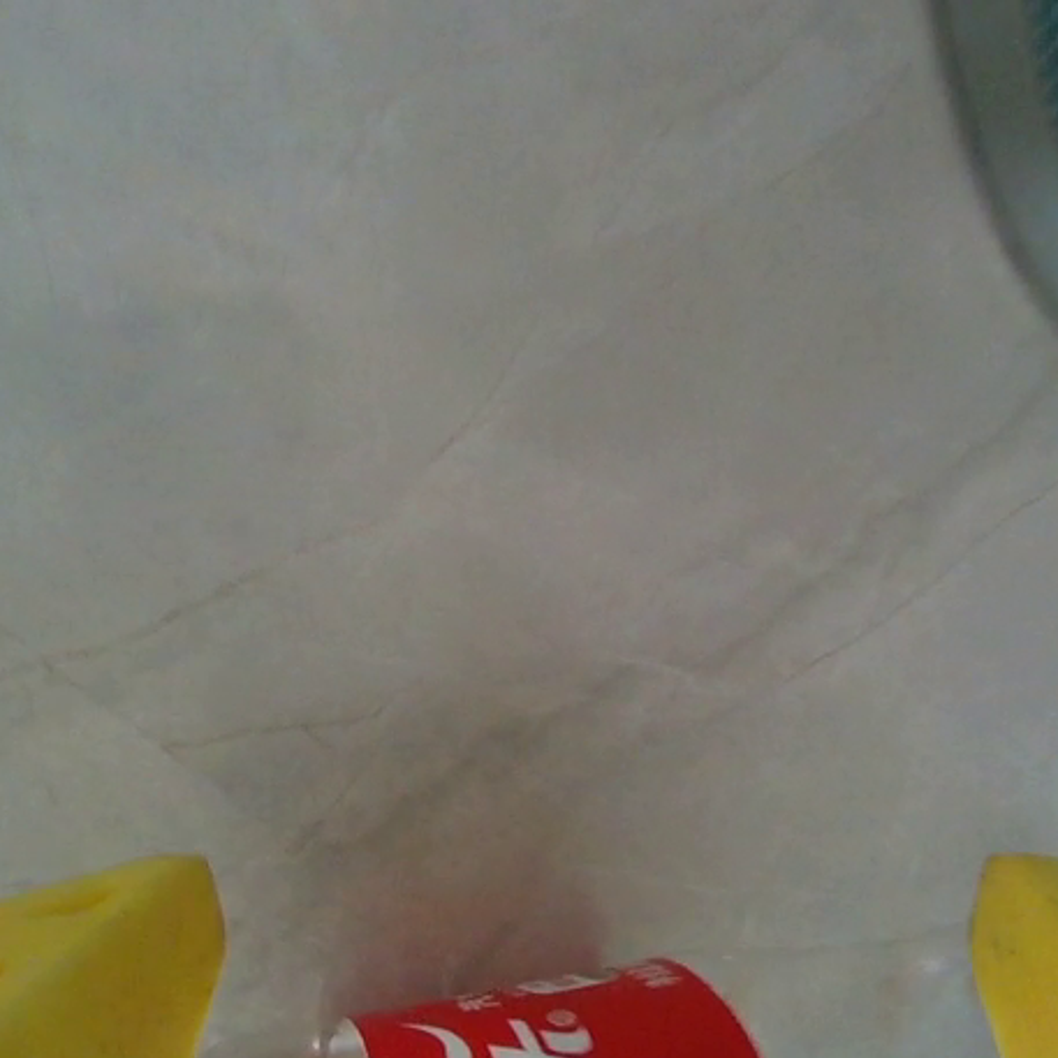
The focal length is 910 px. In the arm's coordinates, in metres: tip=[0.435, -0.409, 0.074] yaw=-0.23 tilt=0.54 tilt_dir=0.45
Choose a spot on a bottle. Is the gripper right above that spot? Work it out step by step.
Bottle: pixel (871, 1029)
Going straight down, the gripper lands at: (463, 763)
Gap right in the picture ≈ 0.080 m
Gap up in the picture ≈ -0.067 m
Picture right, in the arm's axes = (cos(yaw), sin(yaw)) = (cos(-0.23), sin(-0.23)) = (0.974, -0.228)
Picture up, in the arm's axes = (-sin(yaw), cos(yaw)) = (0.228, 0.974)
Move = gap right × picture right + gap up × picture up = 0.080 × (0.974, -0.228) + (-0.067) × (0.228, 0.974) = (0.063, -0.083) m
Goal = tip + move = (0.435, -0.409) + (0.063, -0.083) = (0.498, -0.492) m
Length of the move = √(0.063² + (-0.083)²) = 0.104 m
Lined up (within 0.02 m)? 0.104 ≥ 0.02, so no
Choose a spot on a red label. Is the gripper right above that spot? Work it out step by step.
Red label: pixel (640, 1036)
Going straight down, the gripper lands at: (463, 763)
Gap right in the picture ≈ 0.011 m
Gap up in the picture ≈ -0.025 m
Picture right, in the arm's axes = (cos(yaw), sin(yaw)) = (cos(-0.23), sin(-0.23)) = (0.974, -0.228)
Picture up, in the arm's axes = (-sin(yaw), cos(yaw)) = (0.228, 0.974)
Move = gap right × picture right + gap up × picture up = 0.011 × (0.974, -0.228) + (-0.025) × (0.228, 0.974) = (0.005, -0.027) m
Goal = tip + move = (0.435, -0.409) + (0.005, -0.027) = (0.440, -0.436) m
Length of the move = √(0.005² + (-0.027)²) = 0.027 m
Lined up (within 0.02 m)? 0.027 ≥ 0.02, so no
